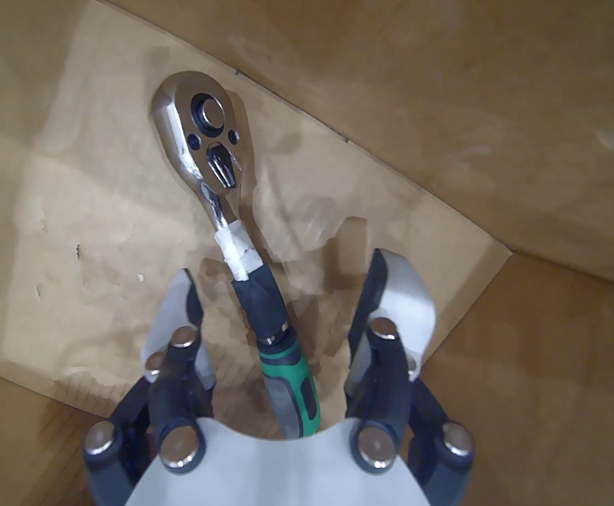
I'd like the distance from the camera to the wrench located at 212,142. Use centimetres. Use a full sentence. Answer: From where the picture was taken, the wrench located at 212,142 is about 10.1 centimeters away.
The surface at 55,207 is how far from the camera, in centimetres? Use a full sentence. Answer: The photo places the surface at 55,207 at a depth of 12.0 centimeters.
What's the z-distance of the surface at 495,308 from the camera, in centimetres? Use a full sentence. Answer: Looking through the camera, the surface at 495,308 is about 15.1 centimeters away.
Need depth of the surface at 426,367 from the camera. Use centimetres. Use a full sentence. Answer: The surface at 426,367 lies at roughly 16.8 centimeters from the camera.
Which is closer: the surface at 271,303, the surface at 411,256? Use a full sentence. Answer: Of the surface at 271,303 and the surface at 411,256, the shallower in depth is the surface at 271,303.
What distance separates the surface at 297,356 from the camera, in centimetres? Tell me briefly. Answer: The surface at 297,356 is at a depth of 13.6 centimeters.
